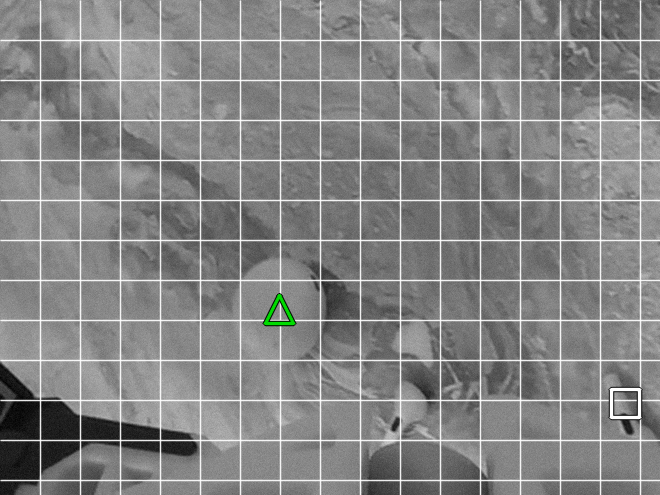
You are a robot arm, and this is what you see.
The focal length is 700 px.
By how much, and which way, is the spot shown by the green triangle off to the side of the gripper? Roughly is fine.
left: 64 mm
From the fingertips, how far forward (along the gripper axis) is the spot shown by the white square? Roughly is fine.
roughly 115 mm
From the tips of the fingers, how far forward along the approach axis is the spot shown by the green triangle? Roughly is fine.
roughly 191 mm
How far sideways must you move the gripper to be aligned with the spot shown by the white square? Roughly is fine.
right: 72 mm
